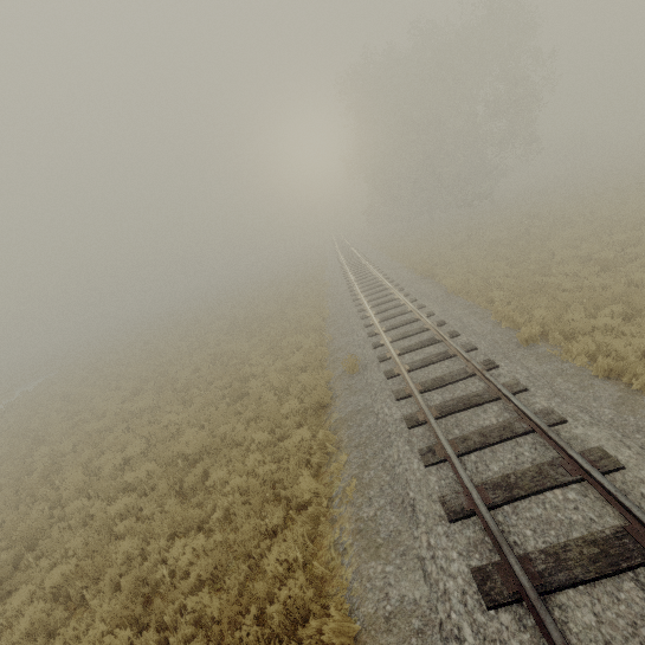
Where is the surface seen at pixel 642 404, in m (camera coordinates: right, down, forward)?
(5.44, 1.39, 6.38)

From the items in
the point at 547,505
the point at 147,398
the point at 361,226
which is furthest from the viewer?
the point at 361,226

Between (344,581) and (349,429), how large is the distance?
3717 millimetres

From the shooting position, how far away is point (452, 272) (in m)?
19.6

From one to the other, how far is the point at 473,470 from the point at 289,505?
379 centimetres

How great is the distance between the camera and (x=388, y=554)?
539cm

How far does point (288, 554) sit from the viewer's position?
6356 millimetres

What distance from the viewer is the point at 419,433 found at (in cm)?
744

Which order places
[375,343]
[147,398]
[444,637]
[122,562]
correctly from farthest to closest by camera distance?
1. [147,398]
2. [375,343]
3. [122,562]
4. [444,637]

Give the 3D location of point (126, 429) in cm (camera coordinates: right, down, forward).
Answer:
(-764, 414, 1489)

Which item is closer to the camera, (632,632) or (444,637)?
(632,632)

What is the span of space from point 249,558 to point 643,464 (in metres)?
6.36

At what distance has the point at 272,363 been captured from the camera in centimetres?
1632

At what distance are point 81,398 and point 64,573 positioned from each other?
49.3 feet

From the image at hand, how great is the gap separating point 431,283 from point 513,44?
94.8 ft

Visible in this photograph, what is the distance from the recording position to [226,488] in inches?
330

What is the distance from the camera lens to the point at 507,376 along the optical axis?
8.21m

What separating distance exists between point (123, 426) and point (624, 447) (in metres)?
15.5

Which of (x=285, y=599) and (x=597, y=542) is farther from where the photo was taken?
(x=285, y=599)

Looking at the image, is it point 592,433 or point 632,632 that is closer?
point 632,632

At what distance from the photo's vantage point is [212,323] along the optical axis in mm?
30114

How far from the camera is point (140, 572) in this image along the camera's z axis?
272 inches
